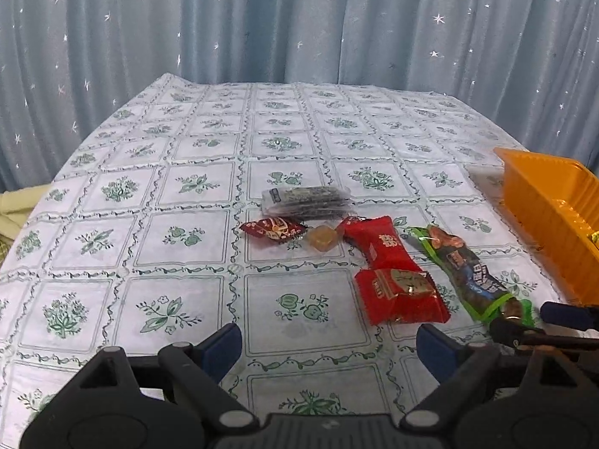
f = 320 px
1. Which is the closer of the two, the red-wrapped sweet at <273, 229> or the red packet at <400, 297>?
the red packet
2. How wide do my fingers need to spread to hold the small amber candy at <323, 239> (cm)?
~3 cm
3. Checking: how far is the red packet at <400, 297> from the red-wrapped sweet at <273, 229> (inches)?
~5 in
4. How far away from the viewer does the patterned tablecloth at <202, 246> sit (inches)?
~10 in
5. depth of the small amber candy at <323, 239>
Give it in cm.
~28 cm
